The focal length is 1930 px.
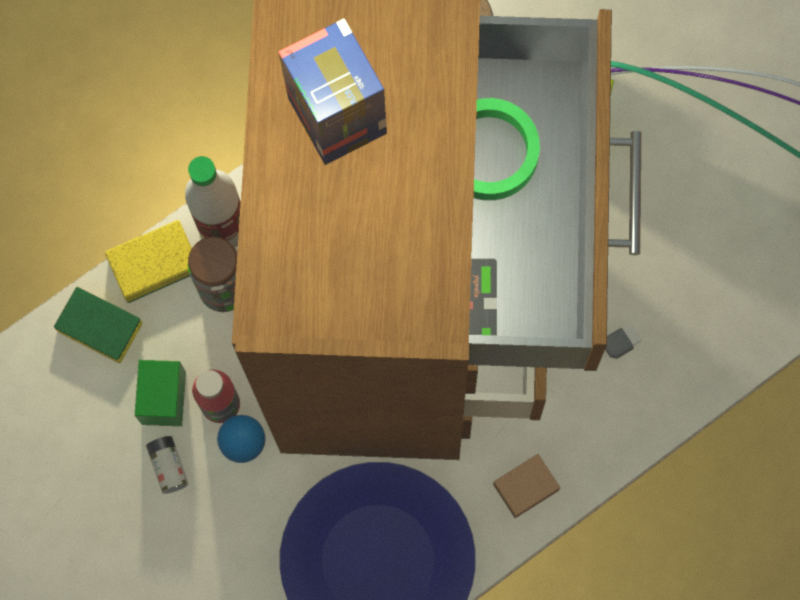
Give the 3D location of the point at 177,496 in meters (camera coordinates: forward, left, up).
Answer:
(2.285, 0.263, -0.232)

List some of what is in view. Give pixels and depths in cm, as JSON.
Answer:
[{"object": "sponge", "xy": [151, 261], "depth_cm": 232.6}, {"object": "block", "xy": [160, 393], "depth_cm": 225.3}]

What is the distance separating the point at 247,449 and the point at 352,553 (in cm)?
17.3

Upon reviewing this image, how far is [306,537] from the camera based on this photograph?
2.259 metres

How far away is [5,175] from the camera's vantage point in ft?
10.337

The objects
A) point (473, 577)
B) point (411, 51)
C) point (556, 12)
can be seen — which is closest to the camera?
point (411, 51)

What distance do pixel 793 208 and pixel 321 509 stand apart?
26.82 inches

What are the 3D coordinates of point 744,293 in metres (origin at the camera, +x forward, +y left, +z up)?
(2.335, -0.416, 0.008)

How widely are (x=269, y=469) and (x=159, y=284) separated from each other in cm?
26.0

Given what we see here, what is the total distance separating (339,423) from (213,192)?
308 mm

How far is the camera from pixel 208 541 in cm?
227.2

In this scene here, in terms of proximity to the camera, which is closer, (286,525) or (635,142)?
(635,142)

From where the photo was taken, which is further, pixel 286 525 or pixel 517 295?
pixel 286 525

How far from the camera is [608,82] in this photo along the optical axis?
1.835m

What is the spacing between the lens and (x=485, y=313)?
1.898 m

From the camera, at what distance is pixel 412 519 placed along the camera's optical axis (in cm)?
227.0

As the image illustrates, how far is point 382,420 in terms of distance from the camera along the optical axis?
2061mm

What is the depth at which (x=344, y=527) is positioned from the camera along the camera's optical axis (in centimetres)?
226.9
